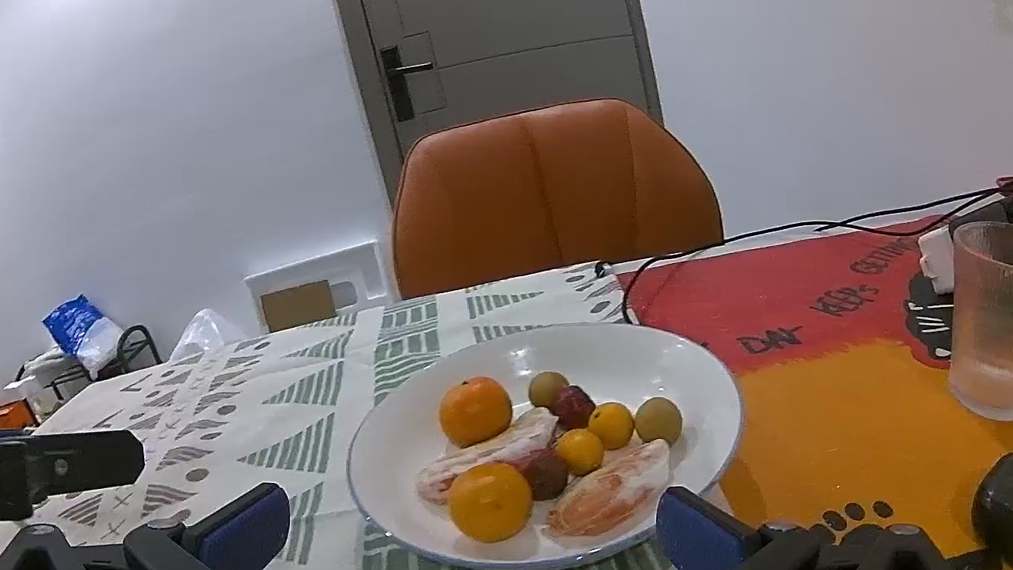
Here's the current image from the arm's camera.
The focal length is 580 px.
Is the width of the orange at [489, 497] greater than 8 cm?
no

To reach the orange at [489, 497], which vertical direction in the picture must the red fruit at [570, 407] travel?
down

in the photo, does the white plate at [617, 362] have to go down or up to get to the orange at [489, 497]?
down

